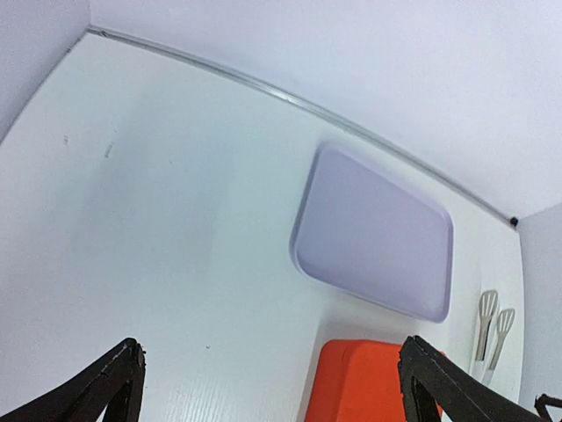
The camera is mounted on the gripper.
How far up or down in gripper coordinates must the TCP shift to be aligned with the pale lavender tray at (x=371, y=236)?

The up/down move of the end effector in its own frame that lines it up with the pale lavender tray at (x=371, y=236) is 5.5 in down.

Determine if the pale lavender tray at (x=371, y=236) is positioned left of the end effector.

no

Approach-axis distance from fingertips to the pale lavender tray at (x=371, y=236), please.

Only counting the approach direction, the pale lavender tray at (x=371, y=236) is forward of the fingertip plane by 12.2 in.

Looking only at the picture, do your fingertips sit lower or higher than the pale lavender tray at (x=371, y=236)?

In the picture, the fingertips appear lower than the pale lavender tray at (x=371, y=236).

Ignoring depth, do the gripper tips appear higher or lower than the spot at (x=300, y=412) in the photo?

The gripper tips are higher in the photo.

